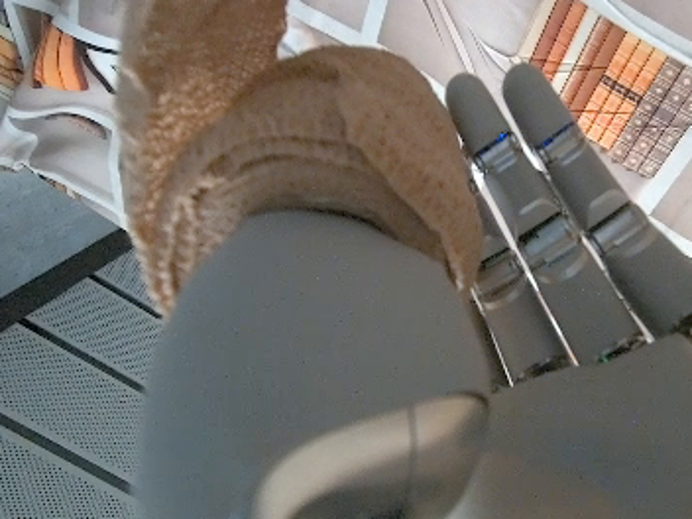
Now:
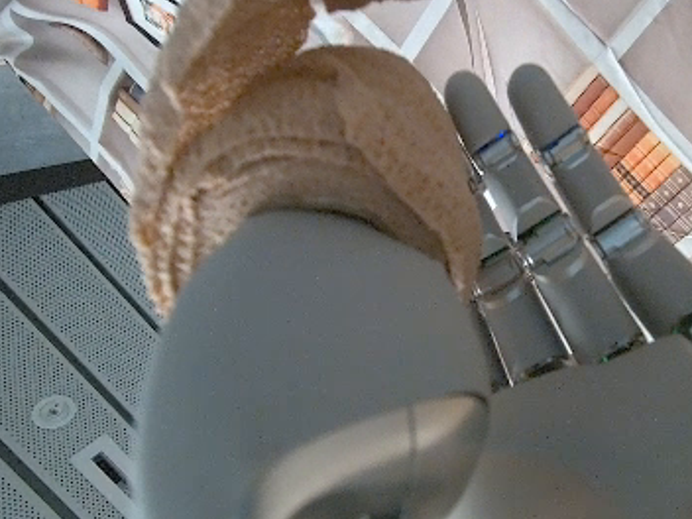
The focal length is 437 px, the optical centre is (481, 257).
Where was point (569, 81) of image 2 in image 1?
[532, 9]
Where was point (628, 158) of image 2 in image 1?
[611, 67]
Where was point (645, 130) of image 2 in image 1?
[622, 33]
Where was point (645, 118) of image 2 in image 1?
[619, 21]
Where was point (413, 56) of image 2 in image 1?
[379, 33]
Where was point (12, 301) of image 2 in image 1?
[104, 371]
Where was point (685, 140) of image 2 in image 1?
[665, 30]
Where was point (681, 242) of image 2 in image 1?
[686, 136]
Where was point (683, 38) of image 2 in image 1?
out of view
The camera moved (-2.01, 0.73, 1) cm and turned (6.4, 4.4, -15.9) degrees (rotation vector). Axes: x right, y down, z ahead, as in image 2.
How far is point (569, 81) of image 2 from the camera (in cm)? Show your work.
Same point in image 1: (532, 9)
Lens distortion: small, but non-square pixels can throw off triangulation
Depth ≈ 44.1 cm
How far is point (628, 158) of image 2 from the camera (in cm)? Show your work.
Same point in image 1: (611, 67)
Lens distortion: small, but non-square pixels can throw off triangulation
Depth ≈ 45.3 cm
